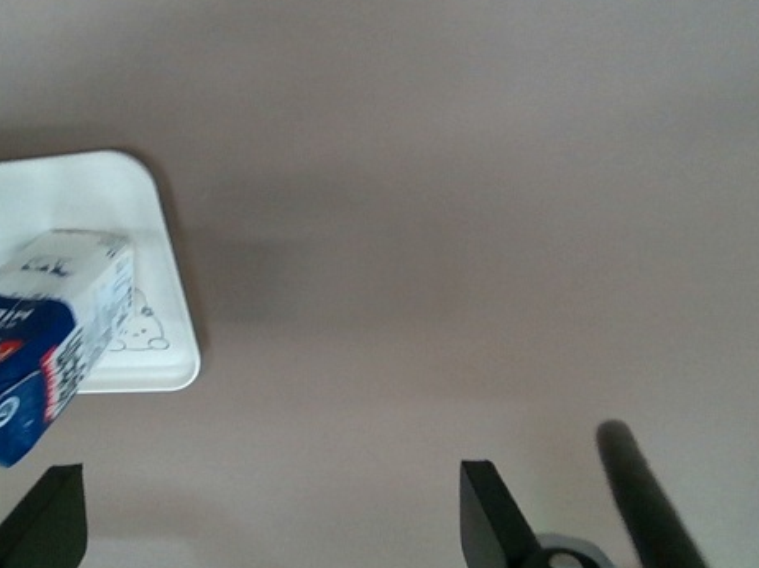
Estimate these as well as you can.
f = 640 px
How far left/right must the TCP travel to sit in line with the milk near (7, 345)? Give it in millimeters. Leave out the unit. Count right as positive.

-162

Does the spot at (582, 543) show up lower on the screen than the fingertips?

yes

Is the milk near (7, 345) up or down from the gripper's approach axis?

down

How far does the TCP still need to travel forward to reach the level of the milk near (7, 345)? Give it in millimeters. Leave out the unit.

197

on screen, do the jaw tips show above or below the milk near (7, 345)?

below

